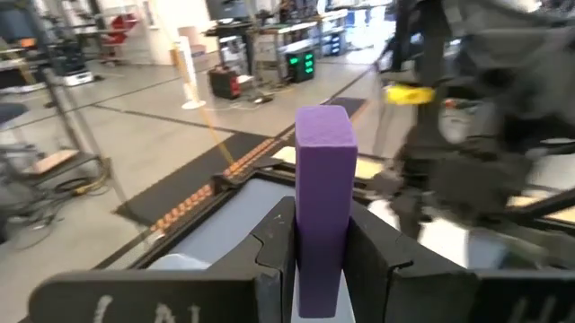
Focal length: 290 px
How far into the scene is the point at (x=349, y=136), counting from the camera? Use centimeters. Roughly 7.7 cm.
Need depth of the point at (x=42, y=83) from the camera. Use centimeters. Roughly 220.0 cm.
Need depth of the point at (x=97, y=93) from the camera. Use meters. Roughly 5.073 m.
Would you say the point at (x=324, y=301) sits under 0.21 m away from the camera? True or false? True.
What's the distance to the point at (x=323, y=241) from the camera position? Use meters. Roughly 0.089 m.
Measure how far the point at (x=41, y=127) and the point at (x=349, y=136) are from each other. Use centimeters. Roughly 437.7 cm.
